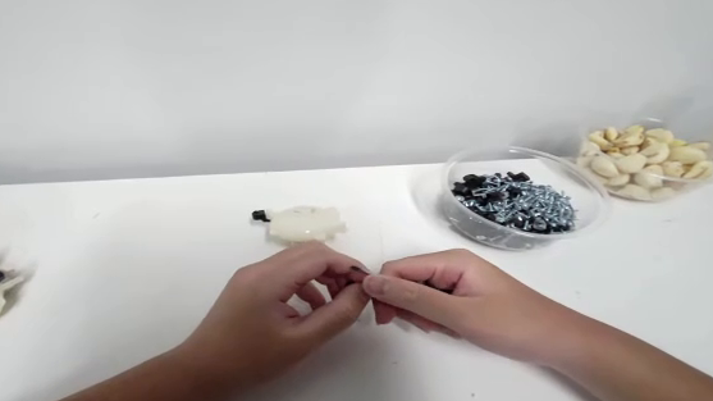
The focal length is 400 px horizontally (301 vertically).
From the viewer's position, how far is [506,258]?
15.25 inches

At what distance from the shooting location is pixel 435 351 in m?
0.322

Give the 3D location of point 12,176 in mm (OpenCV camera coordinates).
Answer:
(-439, -37, 456)

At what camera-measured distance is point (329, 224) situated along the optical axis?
0.354m

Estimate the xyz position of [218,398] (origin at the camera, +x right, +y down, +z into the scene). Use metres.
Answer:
(-0.086, 0.159, 0.259)

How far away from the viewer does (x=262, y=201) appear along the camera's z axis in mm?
424

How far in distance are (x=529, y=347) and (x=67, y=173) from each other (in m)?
0.525

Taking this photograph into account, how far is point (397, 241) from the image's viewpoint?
39.9 cm

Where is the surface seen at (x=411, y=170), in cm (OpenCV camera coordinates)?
(6.1, -4.6, 47.3)

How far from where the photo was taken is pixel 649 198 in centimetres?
45.0

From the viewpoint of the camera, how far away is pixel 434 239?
1.322 ft

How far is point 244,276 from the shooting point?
0.267 m

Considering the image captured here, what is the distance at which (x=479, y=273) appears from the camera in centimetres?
29.0
